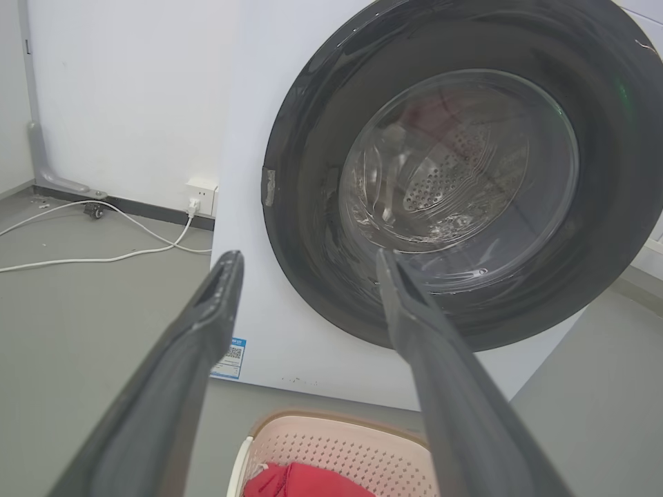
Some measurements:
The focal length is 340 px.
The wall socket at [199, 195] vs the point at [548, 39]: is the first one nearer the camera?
no
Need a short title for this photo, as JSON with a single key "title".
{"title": "Gripper facing a front-loading washing machine"}
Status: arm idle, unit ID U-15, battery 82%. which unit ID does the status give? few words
U-15
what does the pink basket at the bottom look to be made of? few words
perforated plastic
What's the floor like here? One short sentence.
The floor is plain, smooth and grey.
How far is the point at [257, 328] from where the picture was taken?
57.9cm
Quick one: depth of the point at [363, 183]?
46.9cm
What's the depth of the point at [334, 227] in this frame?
46.5cm
